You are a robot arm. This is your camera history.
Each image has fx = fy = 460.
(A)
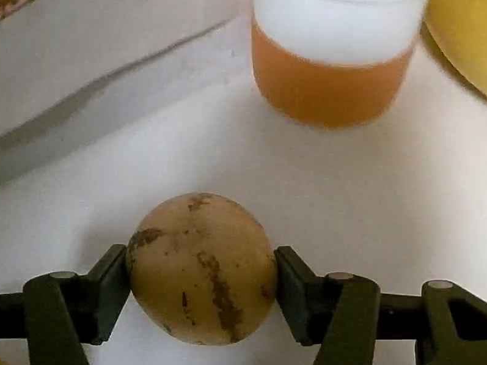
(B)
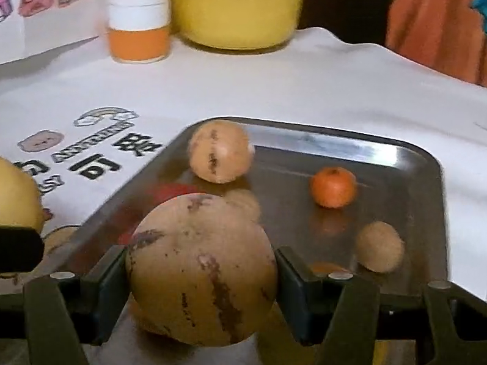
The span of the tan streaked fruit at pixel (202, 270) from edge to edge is 4.1cm.
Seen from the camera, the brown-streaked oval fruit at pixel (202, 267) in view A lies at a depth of 11.7cm.
